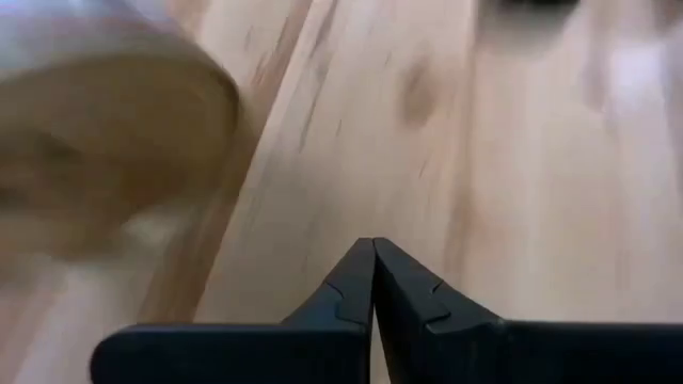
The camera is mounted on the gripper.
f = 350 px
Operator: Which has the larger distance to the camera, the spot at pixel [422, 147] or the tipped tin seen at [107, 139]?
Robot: The spot at pixel [422, 147] is the more distant one.
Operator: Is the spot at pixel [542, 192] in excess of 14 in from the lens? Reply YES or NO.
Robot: NO
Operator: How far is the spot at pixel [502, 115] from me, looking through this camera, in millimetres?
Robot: I'd say 171 mm.
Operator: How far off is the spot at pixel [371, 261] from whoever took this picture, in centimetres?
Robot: Somewhere near 8.7 cm.
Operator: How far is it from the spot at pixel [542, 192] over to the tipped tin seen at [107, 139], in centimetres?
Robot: 18.2 cm or so.
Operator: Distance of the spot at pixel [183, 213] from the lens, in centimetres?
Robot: 12.5 cm, roughly.
